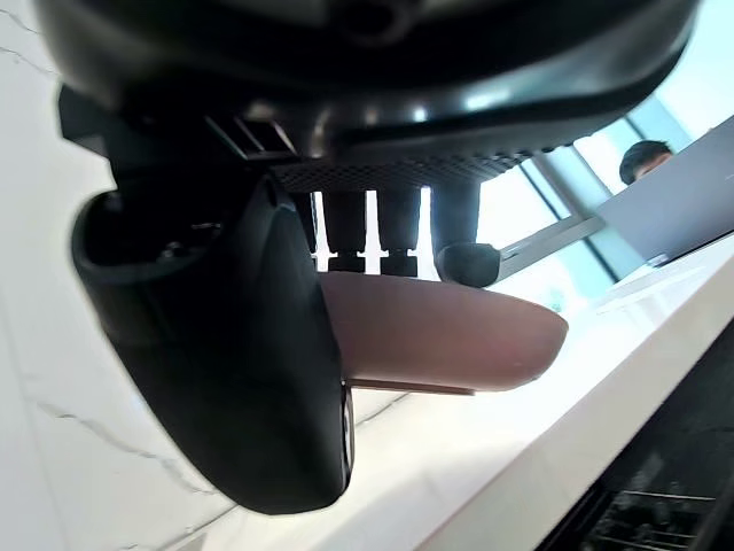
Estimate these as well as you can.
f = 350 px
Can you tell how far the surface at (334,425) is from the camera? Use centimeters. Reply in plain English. I'd estimate 7.2 centimetres.
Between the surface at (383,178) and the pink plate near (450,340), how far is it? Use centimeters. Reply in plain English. It comes to 4.6 centimetres.
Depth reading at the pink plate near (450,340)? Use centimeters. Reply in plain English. That's 9.4 centimetres.
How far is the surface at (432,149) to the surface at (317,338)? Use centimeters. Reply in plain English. roughly 4.2 centimetres
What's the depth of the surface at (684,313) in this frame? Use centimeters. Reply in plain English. 31.6 centimetres or so.
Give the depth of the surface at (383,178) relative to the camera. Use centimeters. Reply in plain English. 8.5 centimetres, roughly.
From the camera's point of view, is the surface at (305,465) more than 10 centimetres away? No.
